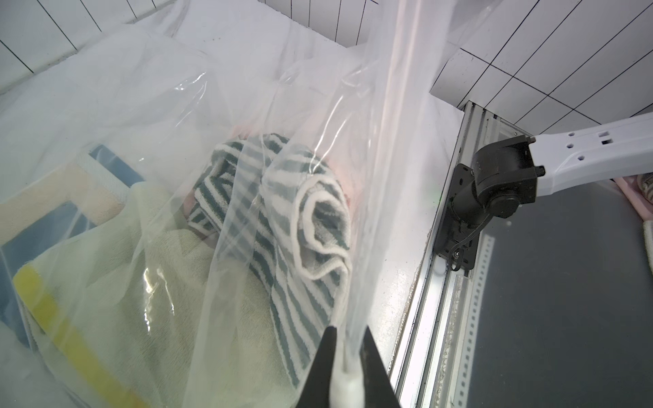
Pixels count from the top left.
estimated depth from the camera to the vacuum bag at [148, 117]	14.7 inches
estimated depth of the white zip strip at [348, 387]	2.5 inches
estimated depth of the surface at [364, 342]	3.1 inches
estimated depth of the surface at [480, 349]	13.1 inches
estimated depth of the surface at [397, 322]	12.9 inches
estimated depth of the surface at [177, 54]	17.2 inches
